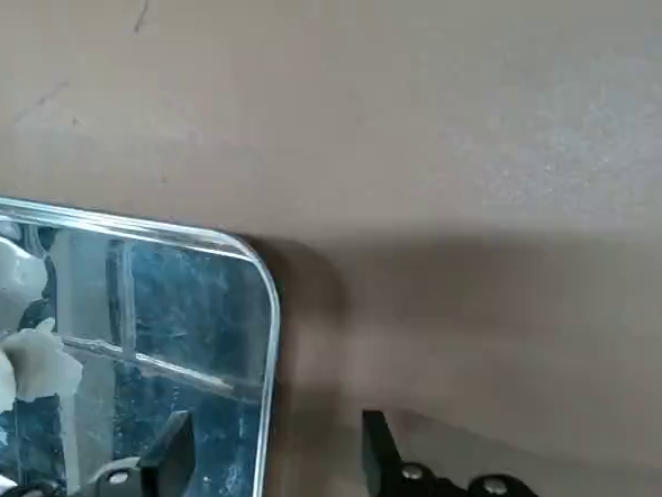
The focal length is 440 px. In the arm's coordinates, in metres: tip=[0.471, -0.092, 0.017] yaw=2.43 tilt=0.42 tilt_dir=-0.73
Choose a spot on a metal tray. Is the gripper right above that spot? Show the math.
Metal tray: pixel (163, 308)
Where the gripper would land: (296, 409)
Offset right in the picture ≈ -0.064 m
Offset up in the picture ≈ 0.036 m
Picture right, in the arm's axes = (cos(yaw), sin(yaw)) = (cos(2.43), sin(2.43)) = (-0.757, 0.653)
Picture up, in the arm's axes = (-sin(yaw), cos(yaw)) = (-0.653, -0.757)
Move = offset right × picture right + offset up × picture up = -0.064 × (-0.757, 0.653) + 0.036 × (-0.653, -0.757) = (0.025, -0.069) m
Goal = tip + move = (0.471, -0.092) + (0.025, -0.069) = (0.496, -0.161) m
Distance to move = √(0.025² + (-0.069)²) = 0.073 m
Lined up (within 0.02 m)? 0.073 ≥ 0.02, so no
